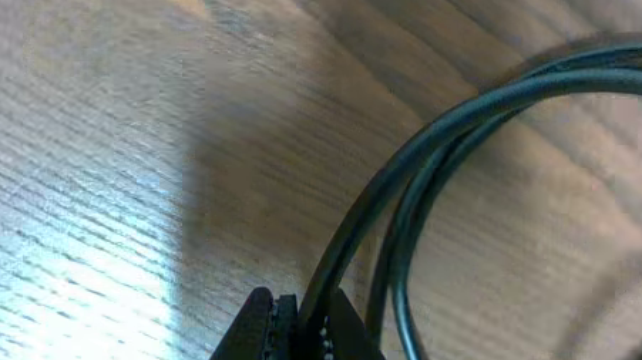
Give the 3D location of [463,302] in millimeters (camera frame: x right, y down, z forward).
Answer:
(42, 36, 141)

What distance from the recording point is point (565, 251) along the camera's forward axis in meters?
0.15

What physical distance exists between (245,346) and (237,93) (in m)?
0.07

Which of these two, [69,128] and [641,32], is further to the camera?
[641,32]

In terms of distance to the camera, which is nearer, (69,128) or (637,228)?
(69,128)

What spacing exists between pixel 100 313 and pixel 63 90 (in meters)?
0.06

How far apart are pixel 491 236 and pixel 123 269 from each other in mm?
106

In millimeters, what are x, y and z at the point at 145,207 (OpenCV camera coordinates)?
(-47, 7, 123)

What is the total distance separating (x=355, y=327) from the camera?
0.08m

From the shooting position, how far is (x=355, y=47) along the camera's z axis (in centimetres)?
13.1

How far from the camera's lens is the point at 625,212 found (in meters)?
0.15

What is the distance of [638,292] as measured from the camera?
5.96 inches

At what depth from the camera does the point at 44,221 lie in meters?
0.12

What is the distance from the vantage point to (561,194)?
5.70 inches

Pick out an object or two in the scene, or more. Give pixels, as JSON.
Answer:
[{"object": "black cable", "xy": [402, 222]}]

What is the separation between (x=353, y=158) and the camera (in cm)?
13.3

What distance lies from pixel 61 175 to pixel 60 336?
4.3 centimetres

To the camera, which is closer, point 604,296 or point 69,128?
point 69,128
